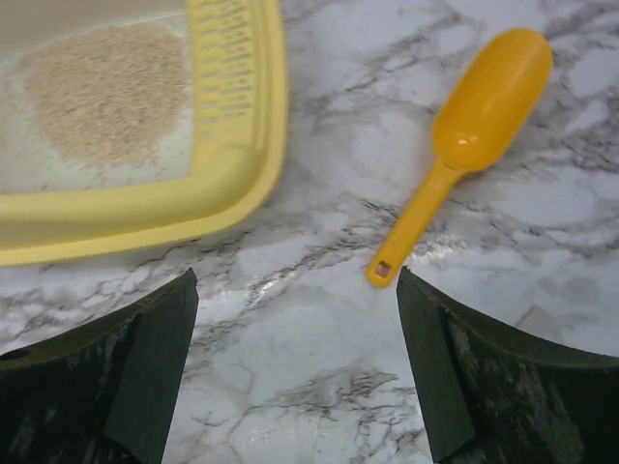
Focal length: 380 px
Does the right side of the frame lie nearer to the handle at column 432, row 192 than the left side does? yes
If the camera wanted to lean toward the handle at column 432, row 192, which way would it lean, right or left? right
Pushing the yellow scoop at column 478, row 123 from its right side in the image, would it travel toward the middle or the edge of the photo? the middle
